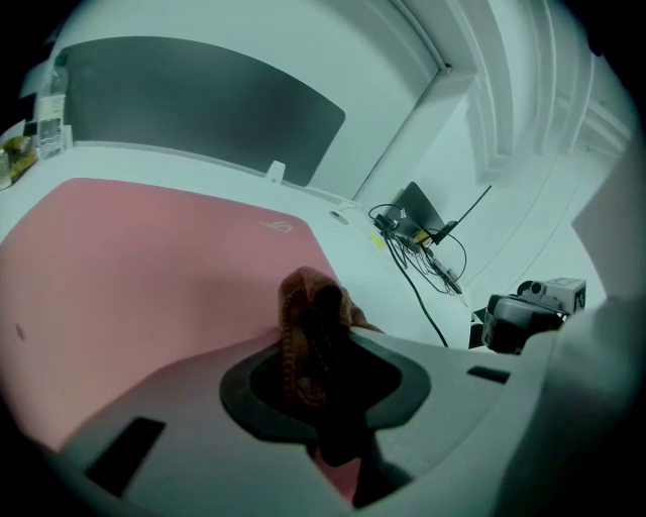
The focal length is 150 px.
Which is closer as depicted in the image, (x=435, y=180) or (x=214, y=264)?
(x=214, y=264)

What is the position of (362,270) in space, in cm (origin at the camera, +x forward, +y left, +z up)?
(27.6, -7.4, -2.4)

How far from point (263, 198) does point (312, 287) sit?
25.7cm

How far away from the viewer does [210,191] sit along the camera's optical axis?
8.13 inches

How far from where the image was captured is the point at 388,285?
286 millimetres

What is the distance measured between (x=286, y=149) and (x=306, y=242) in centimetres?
27.0

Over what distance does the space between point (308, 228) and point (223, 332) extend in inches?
8.58

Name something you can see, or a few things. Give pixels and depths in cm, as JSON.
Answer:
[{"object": "cloth", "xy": [308, 324], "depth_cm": 9.2}]

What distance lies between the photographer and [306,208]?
355 mm

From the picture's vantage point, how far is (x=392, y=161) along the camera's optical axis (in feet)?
2.256

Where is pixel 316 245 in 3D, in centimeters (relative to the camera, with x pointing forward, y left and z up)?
(24.9, 1.1, 1.9)

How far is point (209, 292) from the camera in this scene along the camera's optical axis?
109 mm

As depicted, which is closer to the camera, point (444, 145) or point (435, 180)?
point (444, 145)

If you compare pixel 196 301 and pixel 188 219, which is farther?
pixel 188 219

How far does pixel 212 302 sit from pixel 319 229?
0.780 feet

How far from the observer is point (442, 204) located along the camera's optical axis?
3.096 ft

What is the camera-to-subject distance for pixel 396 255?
17.83 inches

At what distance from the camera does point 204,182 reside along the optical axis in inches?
8.47
